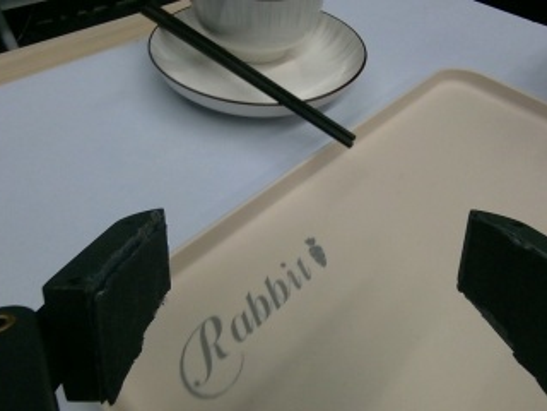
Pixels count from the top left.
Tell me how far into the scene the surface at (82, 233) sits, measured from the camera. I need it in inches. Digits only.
8.8
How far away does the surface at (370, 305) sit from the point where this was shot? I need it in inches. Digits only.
7.9
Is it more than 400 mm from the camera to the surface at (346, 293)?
no
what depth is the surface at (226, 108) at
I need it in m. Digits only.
0.269
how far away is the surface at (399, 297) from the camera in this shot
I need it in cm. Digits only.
20.4
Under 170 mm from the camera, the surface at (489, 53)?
no
